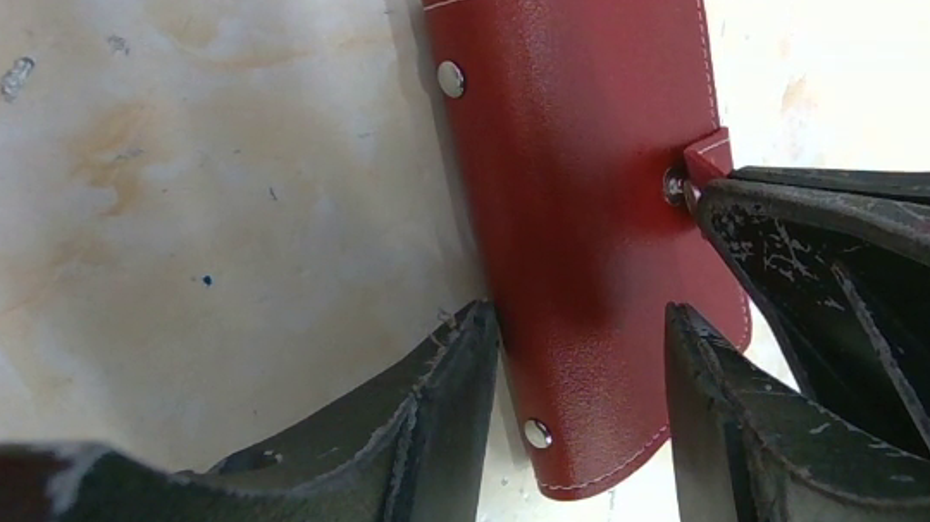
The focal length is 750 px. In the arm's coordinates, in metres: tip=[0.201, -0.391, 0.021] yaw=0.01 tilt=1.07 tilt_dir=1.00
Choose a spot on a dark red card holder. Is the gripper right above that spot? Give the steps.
Dark red card holder: pixel (572, 55)
Going straight down, the gripper lands at: (571, 319)
Error right in the image: about -0.002 m
Error up in the image: about 0.051 m
Image right, in the arm's axes = (cos(yaw), sin(yaw)) = (cos(0.01), sin(0.01)) = (1.000, 0.010)
Image up, in the arm's axes = (-sin(yaw), cos(yaw)) = (-0.010, 1.000)
Move = error right * image right + error up * image up = -0.002 * (1.000, 0.010) + 0.051 * (-0.010, 1.000) = (-0.003, 0.051) m
Goal = tip + move = (0.201, -0.391) + (-0.003, 0.051) = (0.198, -0.340) m
Length of the move = sqrt((-0.003)^2 + 0.051^2) = 0.051 m
Lined up (within 0.02 m)? 0.051 >= 0.02, so no
